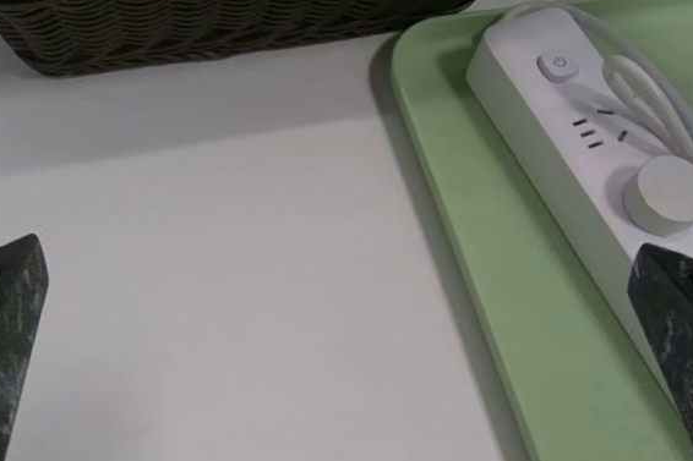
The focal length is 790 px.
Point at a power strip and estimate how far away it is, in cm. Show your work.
Position in the image: (594, 159)
Edge pixels: (565, 233), (681, 159)
Apparent size = √((681 - 565)² + (233 - 159)²) = 138 px
True size ≈ 5.5 cm
Distance from the camera = focal length · true size / apparent size = 790 · 5.5 / 138 = 31.5 cm
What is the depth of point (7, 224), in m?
0.341
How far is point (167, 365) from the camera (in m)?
0.320
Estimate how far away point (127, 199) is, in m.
0.352
